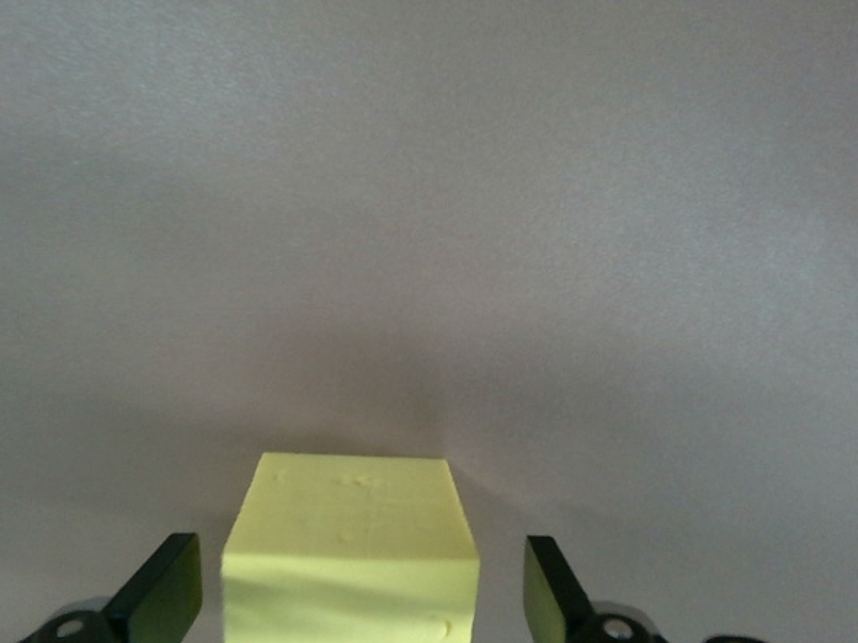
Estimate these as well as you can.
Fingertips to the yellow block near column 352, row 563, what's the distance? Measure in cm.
About 4.1 cm.

